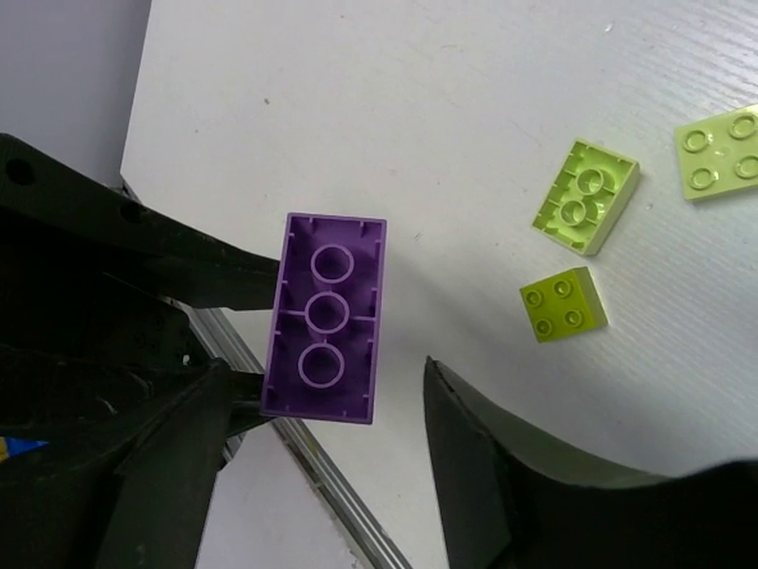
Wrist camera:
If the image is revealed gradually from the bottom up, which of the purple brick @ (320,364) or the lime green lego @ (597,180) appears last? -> The lime green lego
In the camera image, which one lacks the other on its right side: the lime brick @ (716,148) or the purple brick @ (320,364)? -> The lime brick
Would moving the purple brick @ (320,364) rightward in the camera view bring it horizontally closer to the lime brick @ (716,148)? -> Yes
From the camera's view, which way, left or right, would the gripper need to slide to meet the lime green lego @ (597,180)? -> Right
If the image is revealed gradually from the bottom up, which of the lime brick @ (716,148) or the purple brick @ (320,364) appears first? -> The purple brick
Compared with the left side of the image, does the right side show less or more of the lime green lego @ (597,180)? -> More
